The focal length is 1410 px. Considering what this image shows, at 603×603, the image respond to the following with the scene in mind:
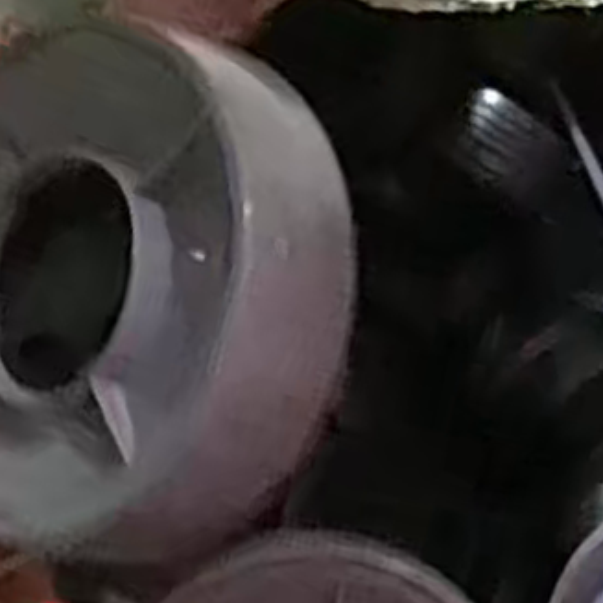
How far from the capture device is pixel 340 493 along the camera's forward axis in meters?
0.598

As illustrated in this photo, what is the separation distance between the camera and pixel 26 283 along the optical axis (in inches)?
16.99

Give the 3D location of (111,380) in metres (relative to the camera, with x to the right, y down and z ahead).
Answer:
(-0.052, 0.022, 0.390)

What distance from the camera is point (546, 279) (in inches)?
23.90

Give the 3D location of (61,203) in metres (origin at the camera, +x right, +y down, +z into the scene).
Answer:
(-0.070, -0.028, 0.425)

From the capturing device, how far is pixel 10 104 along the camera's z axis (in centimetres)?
42.8

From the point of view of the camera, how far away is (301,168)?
0.393 meters

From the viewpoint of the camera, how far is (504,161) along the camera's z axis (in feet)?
1.848

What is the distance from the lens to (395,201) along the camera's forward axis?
586mm

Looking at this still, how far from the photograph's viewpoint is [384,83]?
0.562 m

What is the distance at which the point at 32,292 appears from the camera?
16.93 inches
